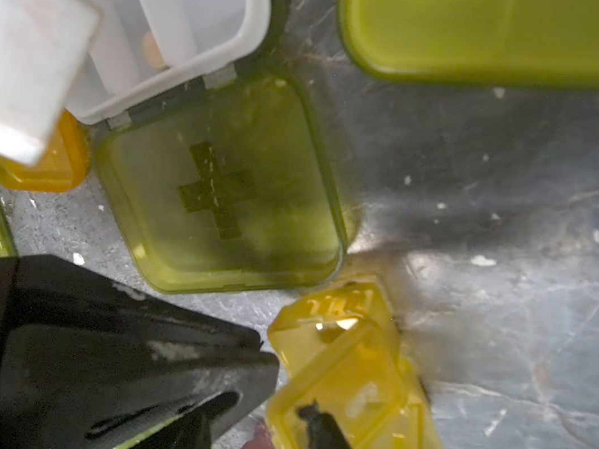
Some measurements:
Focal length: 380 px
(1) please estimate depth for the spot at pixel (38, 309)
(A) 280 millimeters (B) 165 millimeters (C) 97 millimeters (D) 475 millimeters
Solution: C
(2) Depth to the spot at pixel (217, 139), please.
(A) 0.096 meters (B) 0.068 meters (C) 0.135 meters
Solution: C
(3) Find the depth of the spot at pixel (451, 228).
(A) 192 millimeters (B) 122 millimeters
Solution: B
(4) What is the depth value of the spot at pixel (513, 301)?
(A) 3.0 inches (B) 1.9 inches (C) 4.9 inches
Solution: C
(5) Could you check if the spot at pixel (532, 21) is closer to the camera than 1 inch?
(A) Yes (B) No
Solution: B
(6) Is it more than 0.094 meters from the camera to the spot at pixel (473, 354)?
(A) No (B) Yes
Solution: B
